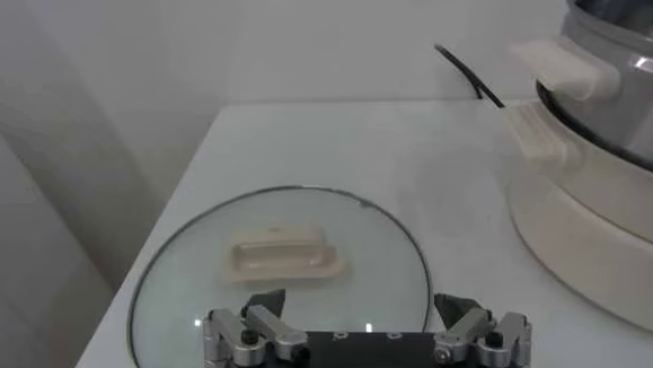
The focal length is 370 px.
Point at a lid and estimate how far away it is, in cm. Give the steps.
Location: (358, 290)
Edge pixels: (129, 345), (407, 232)
Size in pixels = sqrt((407 - 129)**2 + (345 - 232)**2) = 300 px
Real size ~ 28.6 cm
Distance = focal length * real size / size in pixels = 370 * 28.6 / 300 = 35.3 cm
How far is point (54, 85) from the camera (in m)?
0.61
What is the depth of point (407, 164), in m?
0.51
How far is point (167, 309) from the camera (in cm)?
34.0
